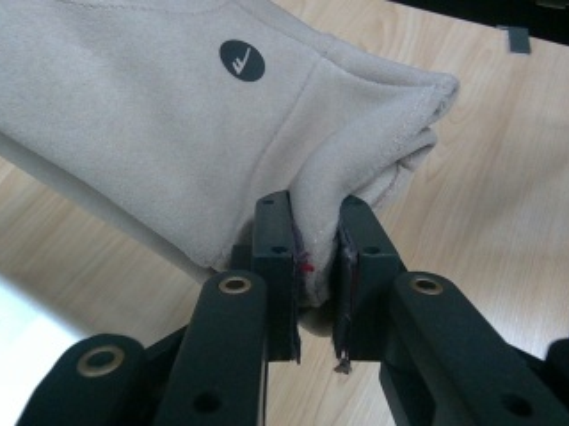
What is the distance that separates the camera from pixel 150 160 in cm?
12.3

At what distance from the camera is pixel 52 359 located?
0.26m

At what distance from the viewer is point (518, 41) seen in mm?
425

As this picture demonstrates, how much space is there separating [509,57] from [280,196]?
41.5 centimetres

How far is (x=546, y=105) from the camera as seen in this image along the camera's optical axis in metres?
0.38

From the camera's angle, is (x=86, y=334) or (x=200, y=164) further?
(x=86, y=334)

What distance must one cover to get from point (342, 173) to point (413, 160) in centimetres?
3.4

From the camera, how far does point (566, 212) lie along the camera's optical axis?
1.043 ft

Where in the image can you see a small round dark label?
[242,61]

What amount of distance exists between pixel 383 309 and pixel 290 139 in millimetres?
85

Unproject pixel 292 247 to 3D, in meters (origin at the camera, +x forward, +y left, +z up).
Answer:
(0.082, -0.002, -0.007)

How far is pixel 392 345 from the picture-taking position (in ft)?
0.25

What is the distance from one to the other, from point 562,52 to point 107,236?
49.4 cm

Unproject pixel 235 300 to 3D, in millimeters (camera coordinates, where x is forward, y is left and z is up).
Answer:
(68, 9, -15)

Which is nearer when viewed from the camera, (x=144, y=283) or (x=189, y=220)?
(x=189, y=220)

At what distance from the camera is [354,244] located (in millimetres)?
82

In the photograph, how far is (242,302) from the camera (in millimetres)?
67
